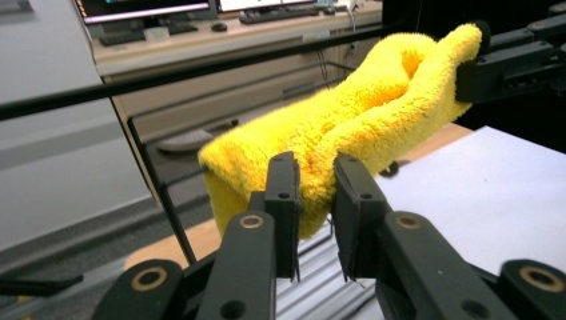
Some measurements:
Question: Let me know the depth of the spot at (309, 126). (in centimetres) Leave out the unit.
Answer: 11.9

Question: What's the camera depth reading for the yellow cloth at (347, 120)? (in centimetres) Leave out the unit.
Answer: 12.2

Question: Please tell me the depth of the spot at (487, 232) as seen from the camera. (in centimetres) Leave out the unit.
Answer: 42.5

Question: Please identify which of the spot at (75, 279) and the spot at (379, 228) is nearest the camera.
Answer: spot at (379, 228)

Question: From this vantage point, how far off is the spot at (124, 258)? (in centimetres) Leave out the unit.
Answer: 122.0

Question: does the spot at (246, 16) sit closer to the lens than the spot at (375, 196) does
Yes or no?
Answer: No.

